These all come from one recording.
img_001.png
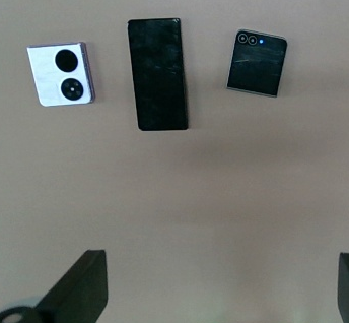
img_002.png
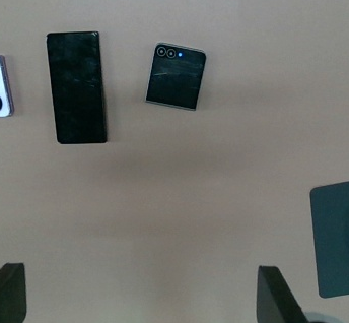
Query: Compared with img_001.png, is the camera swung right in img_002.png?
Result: Yes.
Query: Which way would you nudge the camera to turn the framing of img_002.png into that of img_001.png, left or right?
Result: Left.
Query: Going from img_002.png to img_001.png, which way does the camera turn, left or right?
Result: Left.
